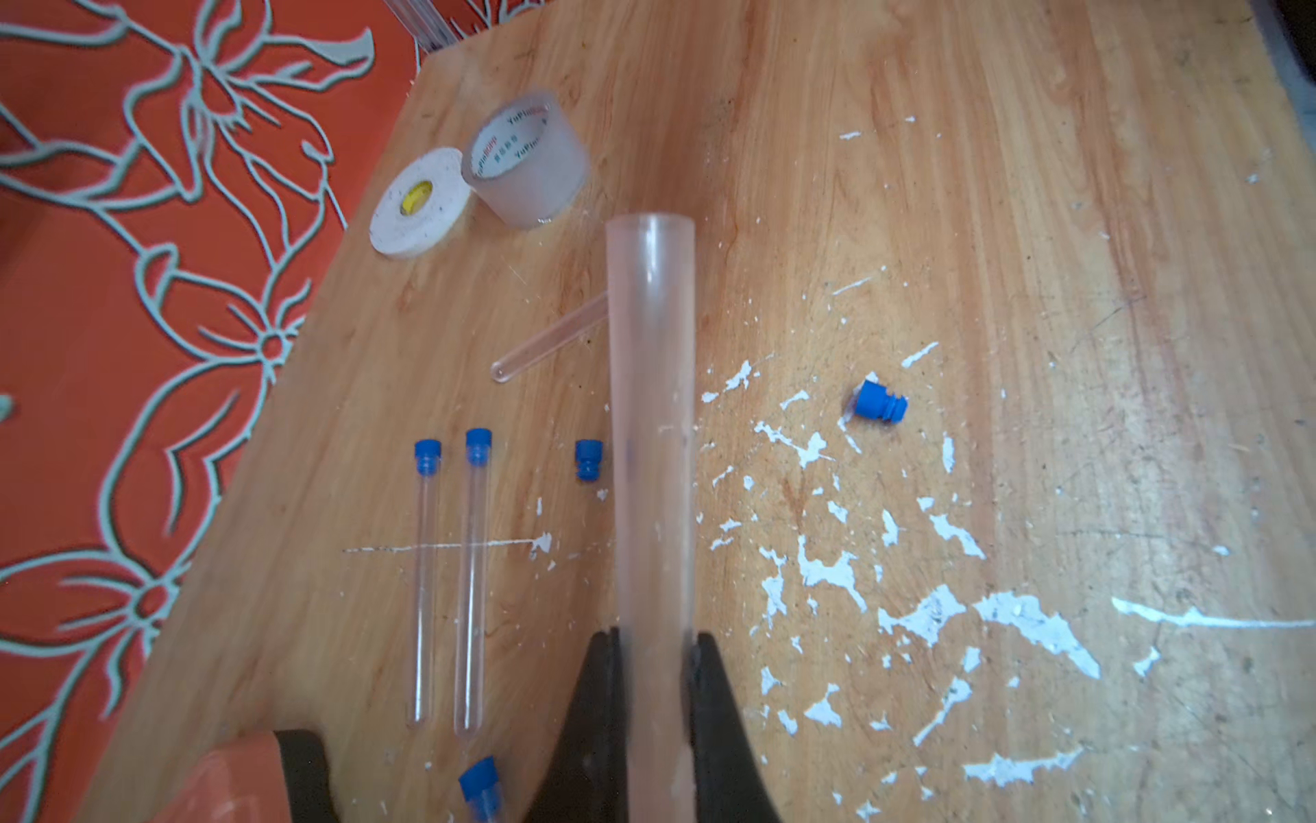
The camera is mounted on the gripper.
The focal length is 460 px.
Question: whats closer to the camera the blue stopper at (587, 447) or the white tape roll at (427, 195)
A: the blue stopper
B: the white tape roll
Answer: A: the blue stopper

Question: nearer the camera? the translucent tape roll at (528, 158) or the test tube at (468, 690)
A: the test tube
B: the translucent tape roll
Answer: A: the test tube

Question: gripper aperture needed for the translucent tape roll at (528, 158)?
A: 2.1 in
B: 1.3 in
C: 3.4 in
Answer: C: 3.4 in

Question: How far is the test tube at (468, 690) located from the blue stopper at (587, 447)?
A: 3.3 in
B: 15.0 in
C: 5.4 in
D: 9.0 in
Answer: C: 5.4 in

